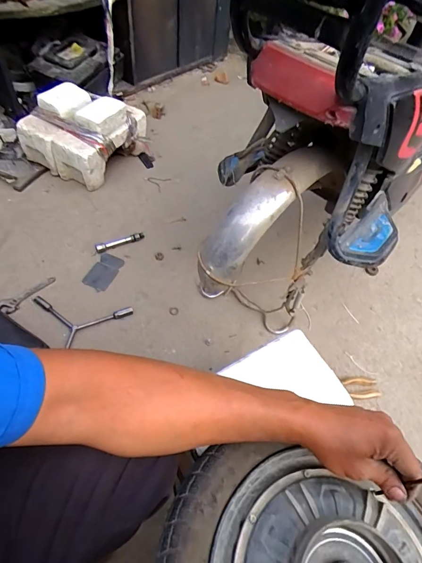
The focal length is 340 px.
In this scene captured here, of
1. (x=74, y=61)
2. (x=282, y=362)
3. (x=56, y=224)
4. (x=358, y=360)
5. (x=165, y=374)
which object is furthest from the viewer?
(x=74, y=61)

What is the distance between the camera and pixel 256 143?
1.887ft

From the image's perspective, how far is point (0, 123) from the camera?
113.8 cm

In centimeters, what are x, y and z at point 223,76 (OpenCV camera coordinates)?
(6.7, -109.4, 182.7)

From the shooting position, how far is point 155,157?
1.236 m

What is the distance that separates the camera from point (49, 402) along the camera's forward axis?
0.295 m

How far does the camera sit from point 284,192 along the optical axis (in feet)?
1.794

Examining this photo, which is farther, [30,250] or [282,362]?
[30,250]

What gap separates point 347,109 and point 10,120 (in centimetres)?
119.1

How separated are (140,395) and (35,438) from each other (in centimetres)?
9.5

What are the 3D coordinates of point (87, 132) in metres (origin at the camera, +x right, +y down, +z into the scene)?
(-0.360, -0.433, 0.995)

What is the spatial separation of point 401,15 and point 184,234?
5.908 feet

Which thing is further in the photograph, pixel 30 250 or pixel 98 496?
pixel 30 250

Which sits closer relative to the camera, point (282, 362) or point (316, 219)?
point (282, 362)

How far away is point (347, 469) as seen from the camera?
34.0 cm

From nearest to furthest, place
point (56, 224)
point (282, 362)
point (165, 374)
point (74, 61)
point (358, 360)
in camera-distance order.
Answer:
point (165, 374) → point (282, 362) → point (358, 360) → point (56, 224) → point (74, 61)

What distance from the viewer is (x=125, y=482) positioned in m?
0.350

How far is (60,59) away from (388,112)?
130.9cm

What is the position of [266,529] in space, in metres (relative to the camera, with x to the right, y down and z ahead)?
(0.058, 0.257, 0.354)

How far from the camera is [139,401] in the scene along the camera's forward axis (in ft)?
1.043

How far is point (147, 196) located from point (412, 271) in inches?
32.91

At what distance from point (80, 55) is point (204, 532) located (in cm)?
151.0

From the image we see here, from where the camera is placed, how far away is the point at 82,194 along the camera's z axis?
1072 millimetres
